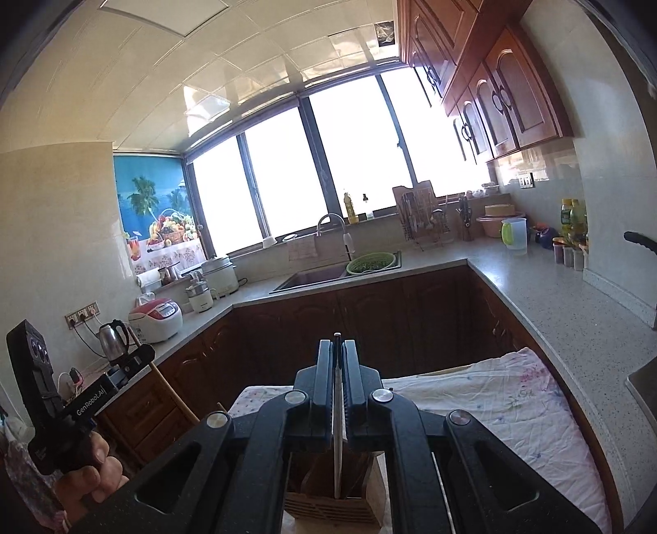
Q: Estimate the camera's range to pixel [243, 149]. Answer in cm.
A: Its depth is about 197.4 centimeters.
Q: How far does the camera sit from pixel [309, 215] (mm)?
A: It's about 2040 millimeters away.
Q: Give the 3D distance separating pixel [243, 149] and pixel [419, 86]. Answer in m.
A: My estimate is 1.605 meters.
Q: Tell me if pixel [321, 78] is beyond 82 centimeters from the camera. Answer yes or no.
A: yes
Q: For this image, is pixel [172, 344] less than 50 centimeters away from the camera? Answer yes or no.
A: no
